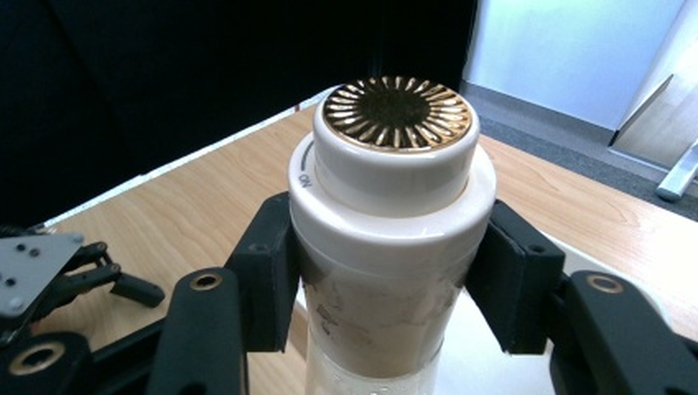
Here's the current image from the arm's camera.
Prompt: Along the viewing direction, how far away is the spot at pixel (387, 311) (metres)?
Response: 0.072 metres

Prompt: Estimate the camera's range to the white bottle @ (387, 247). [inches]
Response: 2.4 inches

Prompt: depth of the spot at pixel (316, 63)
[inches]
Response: 56.3 inches

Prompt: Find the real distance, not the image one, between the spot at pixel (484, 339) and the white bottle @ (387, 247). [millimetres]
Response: 265 millimetres

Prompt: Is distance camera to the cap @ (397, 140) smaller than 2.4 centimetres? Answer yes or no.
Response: No

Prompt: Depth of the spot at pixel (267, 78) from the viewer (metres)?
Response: 1.313 metres

